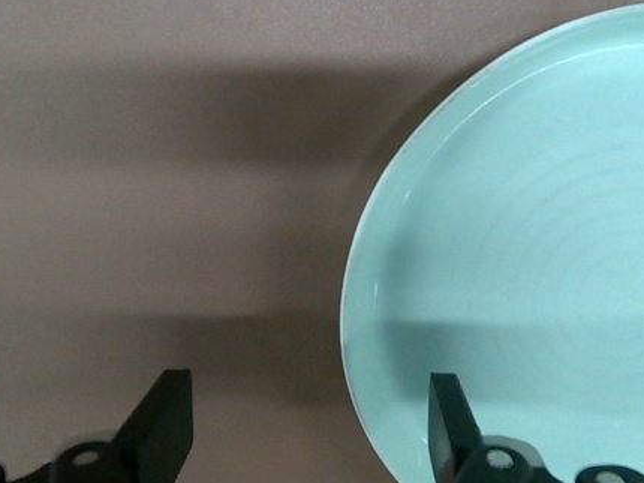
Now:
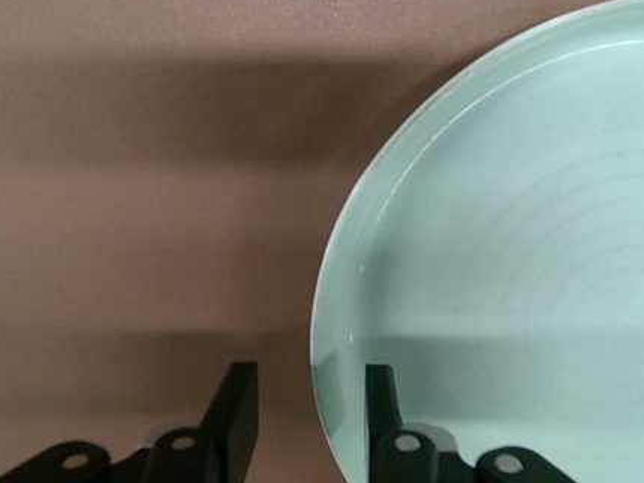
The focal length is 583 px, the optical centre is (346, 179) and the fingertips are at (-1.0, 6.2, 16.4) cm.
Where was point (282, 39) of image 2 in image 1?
[319, 38]
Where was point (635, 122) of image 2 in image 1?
[636, 118]
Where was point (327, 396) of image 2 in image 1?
[356, 378]
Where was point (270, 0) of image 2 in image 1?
[309, 3]
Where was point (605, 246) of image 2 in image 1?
[607, 231]
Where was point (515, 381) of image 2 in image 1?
[527, 360]
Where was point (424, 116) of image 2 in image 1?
[446, 110]
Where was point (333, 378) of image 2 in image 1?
[359, 359]
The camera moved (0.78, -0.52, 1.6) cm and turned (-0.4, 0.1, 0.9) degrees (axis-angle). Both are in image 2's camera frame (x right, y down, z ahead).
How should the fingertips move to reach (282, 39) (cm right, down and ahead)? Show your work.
Same point in image 1: (319, 38)
Lens distortion: small
With the camera's turn undone = (319, 38) rotated by (0.4, -0.1, -0.9) degrees = (316, 34)
Shift in x = 316 − 282 = 34 px
Pixels from centre = 316 − 346 = -30 px
Depth = (focal length × move right − pixels from centre × move ahead) / shift = (583 × 0.78 − (-30) × 1.6) / 34 = (454.74 − (-48)) / 34 = 502.74 / 34 = 14.8 cm
Right of the camera = (x − centre x) × depth / focal length = (282 − 346) × 14.8 / 583 = -1.6 cm
Down from the camera = (y − centre y) × depth / focal length = (39 − 179) × 14.8 / 583 = -3.6 cm
Offset = (right, down, depth) − fingertips = (-1.6, -3.6, 14.8) − (-1.0, 6.2, 16.4) = (-0.6, -9.8, -1.6) cm
Would closing now pinch that exact spot? no
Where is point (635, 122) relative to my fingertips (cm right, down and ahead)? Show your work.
Same point in image 1: (636, 118)
Lens distortion: small
With the camera's turn undone = (636, 118) rotated by (0.4, -0.1, -0.9) degrees = (634, 109)
Shift in y = 109 − 122 = -13 px
Pixels from centre = 109 − 179 = -70 px
Depth = (focal length × move down − pixels from centre × move ahead) / shift = (583 × (-0.52) − (-70) × 1.6) / (-13) = (-303.16 − (-112)) / (-13) = -191.16 / (-13) = 14.7 cm
Right of the camera = (x − centre x) × depth / focal length = (635 − 346) × 14.7 / 583 = 7.3 cm
Down from the camera = (y − centre y) × depth / focal length = (122 − 179) × 14.7 / 583 = -1.4 cm
Offset = (right, down, depth) − fingertips = (7.3, -1.4, 14.7) − (-1.0, 6.2, 16.4) = (8.3, -7.6, -1.7) cm
Would closing now pinch that exact spot? no
